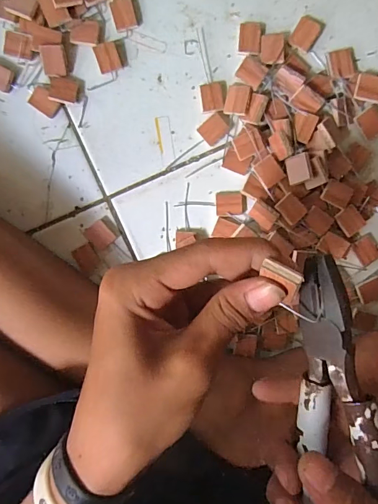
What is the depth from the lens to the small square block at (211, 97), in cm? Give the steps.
Edges: (213, 81), (213, 112)
Real span parallel to the image plane ~ 2.6 cm
Apparent span = 112 - 81 = 31 px
Focal length ~ 400 px
Depth = focal length * real span / apparent span = 400 * 2.6 / 31 = 33.5 cm
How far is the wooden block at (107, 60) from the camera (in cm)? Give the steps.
Edges: (102, 42), (112, 72)
Real span parallel to the image plane ~ 2.7 cm
Apparent span = sqrt((112 - 102)**2 + (72 - 42)**2) = 32 px
Depth = focal length * real span / apparent span = 400 * 2.7 / 32 = 33.8 cm
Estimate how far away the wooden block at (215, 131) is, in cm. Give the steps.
Edges: (203, 140), (228, 116)
Real span parallel to the image plane ~ 3.0 cm
Apparent span = sqrt((228 - 203)**2 + (140 - 116)**2) = 35 px
Depth = focal length * real span / apparent span = 400 * 3.0 / 35 = 34.3 cm
